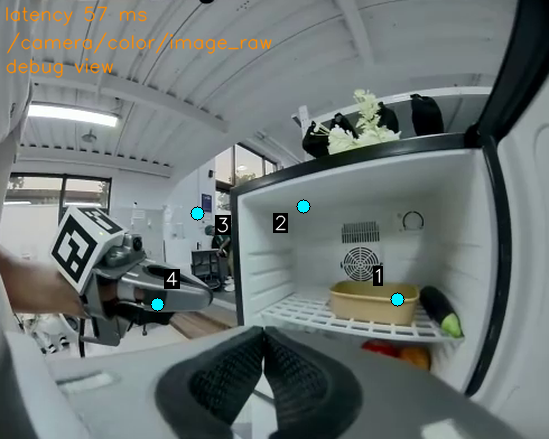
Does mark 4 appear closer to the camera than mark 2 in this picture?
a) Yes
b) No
a
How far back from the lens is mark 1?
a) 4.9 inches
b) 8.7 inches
b
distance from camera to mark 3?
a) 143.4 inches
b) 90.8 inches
a
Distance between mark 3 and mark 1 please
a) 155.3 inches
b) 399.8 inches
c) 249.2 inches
a
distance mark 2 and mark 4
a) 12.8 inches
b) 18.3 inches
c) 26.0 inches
a
